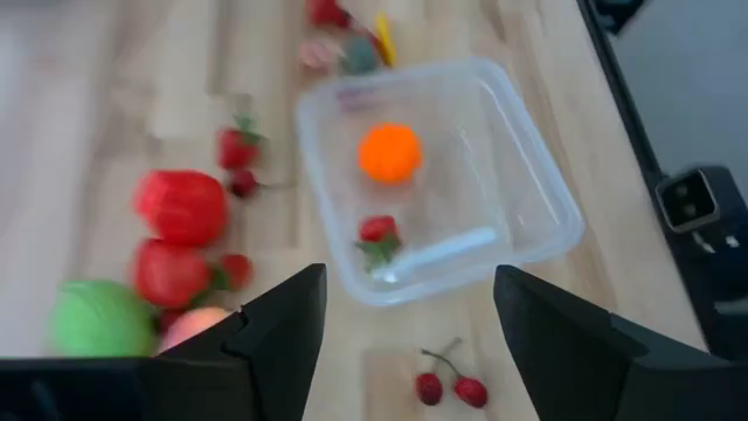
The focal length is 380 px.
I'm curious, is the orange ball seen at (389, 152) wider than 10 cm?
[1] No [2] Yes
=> [1] No
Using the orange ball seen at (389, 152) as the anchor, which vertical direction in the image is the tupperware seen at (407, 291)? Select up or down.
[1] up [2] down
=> [2] down
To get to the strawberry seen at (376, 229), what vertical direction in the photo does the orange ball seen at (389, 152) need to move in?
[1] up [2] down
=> [2] down
